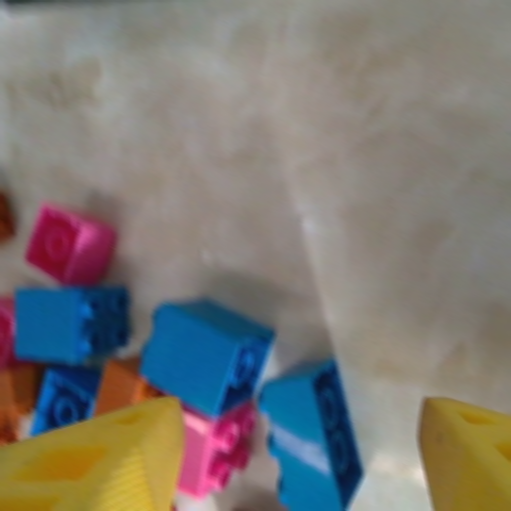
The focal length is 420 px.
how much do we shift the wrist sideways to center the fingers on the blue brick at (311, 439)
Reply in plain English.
Roughly 4 mm right.

